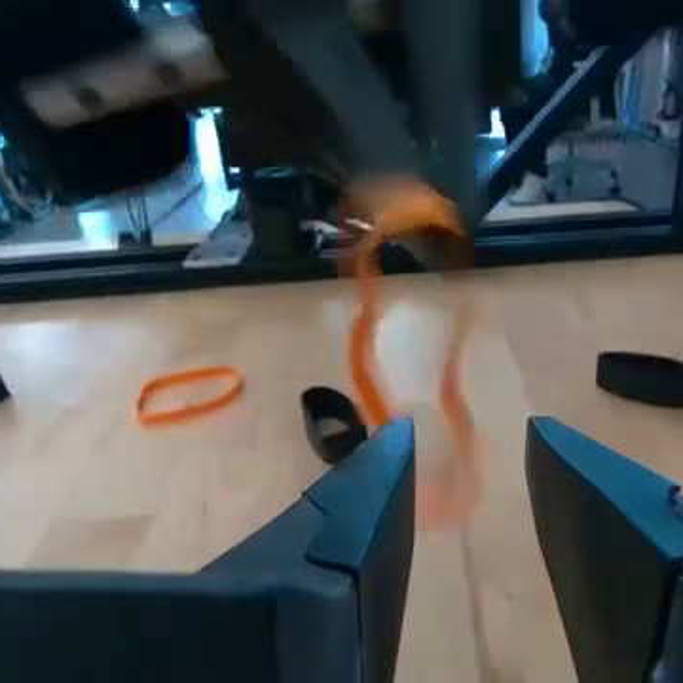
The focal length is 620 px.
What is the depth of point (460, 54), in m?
0.113
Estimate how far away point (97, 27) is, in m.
0.142
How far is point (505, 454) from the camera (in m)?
0.307
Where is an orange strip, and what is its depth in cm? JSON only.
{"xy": [205, 372], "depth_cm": 40.0}
